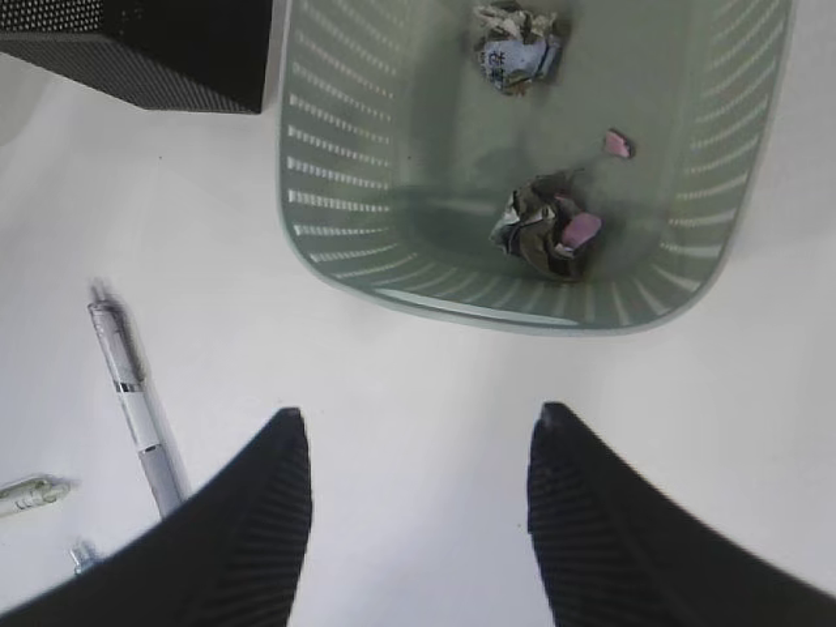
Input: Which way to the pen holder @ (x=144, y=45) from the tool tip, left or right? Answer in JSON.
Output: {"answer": "left"}
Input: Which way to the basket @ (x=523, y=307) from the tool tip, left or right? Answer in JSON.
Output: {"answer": "right"}
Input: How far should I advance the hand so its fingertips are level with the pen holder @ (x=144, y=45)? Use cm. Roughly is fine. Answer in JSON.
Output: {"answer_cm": 16}
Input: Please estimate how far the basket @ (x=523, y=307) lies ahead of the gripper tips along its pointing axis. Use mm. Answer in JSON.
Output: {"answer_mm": 103}
